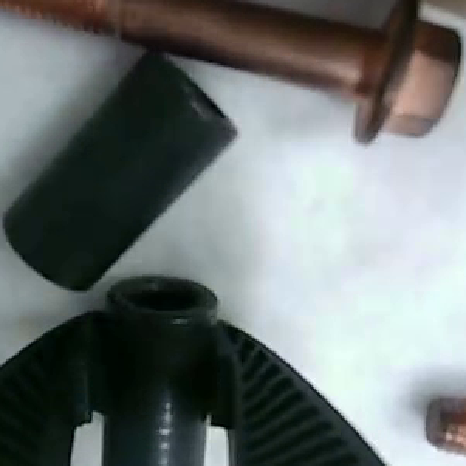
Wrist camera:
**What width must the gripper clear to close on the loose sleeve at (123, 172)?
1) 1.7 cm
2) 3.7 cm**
1)

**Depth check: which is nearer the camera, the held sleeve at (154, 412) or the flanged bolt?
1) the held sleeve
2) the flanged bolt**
2)

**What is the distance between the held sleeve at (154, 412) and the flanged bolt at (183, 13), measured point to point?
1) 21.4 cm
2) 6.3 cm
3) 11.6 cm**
2)

